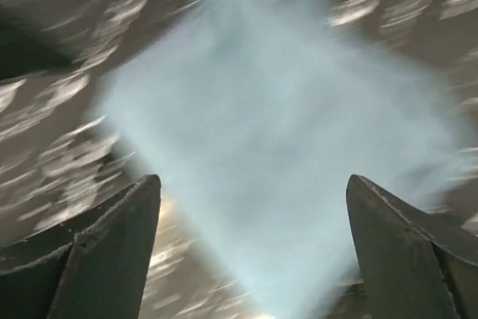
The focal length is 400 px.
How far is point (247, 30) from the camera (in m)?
0.391
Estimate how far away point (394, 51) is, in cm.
36.6
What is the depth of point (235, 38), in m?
0.390
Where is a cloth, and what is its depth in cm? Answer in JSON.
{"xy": [258, 104], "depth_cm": 37.3}
